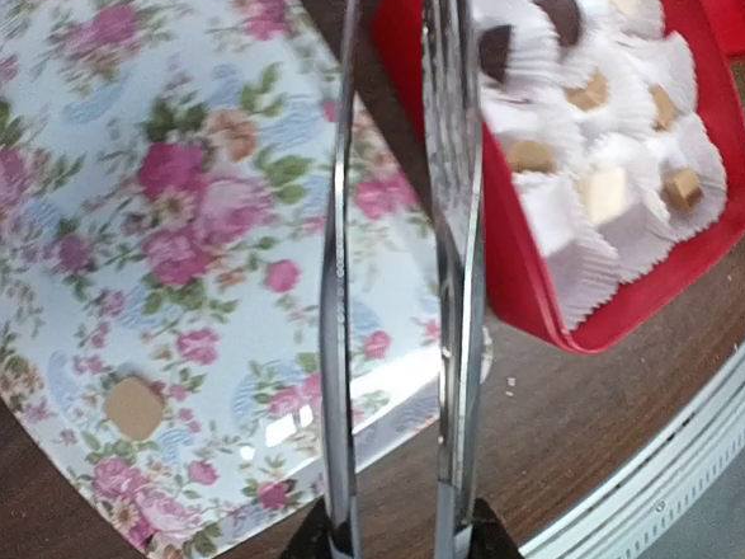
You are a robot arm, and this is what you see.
<question>With a barrier placed midway between the dark chocolate at pixel (557, 4) and the light tan chocolate at pixel (135, 408), which side of it in the image, left or right, would the arm reach to grab the light tan chocolate at pixel (135, 408)?</question>
<answer>left</answer>
<question>If a loop walks image rows from top to bottom, which of the dark chocolate at pixel (557, 4) or the light tan chocolate at pixel (135, 408) does it hit first?</question>
<answer>the dark chocolate</answer>
<question>Suppose the pale cream chocolate at pixel (589, 97) and the light tan chocolate at pixel (135, 408) swapped positions. From the camera's view, which side of the light tan chocolate at pixel (135, 408) would the pale cream chocolate at pixel (589, 97) sit on, right or left?</question>
<answer>left</answer>
